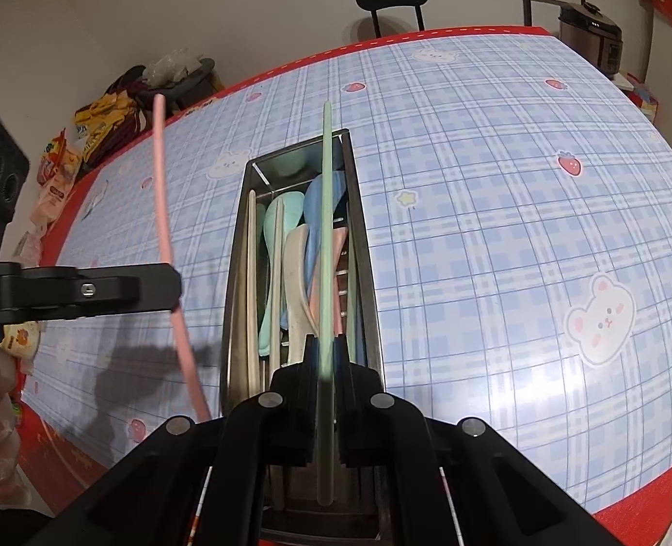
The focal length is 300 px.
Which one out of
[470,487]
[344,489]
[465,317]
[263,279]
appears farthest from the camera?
[263,279]

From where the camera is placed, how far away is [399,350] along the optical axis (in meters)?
0.179

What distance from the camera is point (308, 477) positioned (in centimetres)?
15.6

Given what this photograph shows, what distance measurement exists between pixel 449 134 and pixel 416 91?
93mm

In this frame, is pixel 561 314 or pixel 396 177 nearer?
pixel 561 314

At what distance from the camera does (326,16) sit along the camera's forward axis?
840mm

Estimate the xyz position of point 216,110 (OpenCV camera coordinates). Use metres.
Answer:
(-0.210, -0.287, 0.440)

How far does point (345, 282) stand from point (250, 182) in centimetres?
11.9

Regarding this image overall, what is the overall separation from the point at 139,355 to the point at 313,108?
13.72 inches

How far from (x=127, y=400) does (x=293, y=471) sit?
19.0 cm

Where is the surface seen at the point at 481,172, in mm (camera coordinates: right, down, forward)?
(122, -83, 218)

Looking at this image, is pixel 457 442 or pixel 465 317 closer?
pixel 457 442

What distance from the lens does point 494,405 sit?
145 mm

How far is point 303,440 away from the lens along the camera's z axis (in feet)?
0.229

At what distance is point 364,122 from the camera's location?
291mm

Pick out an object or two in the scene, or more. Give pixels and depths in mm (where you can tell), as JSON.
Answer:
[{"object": "green chopstick", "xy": [326, 244], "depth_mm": 145}, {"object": "rice cooker", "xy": [590, 33]}, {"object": "blue plaid cloth", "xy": [496, 234], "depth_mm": 192}, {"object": "steel utensil tray", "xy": [356, 216], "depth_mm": 184}]

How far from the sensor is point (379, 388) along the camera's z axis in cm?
9.3

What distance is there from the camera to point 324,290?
139mm
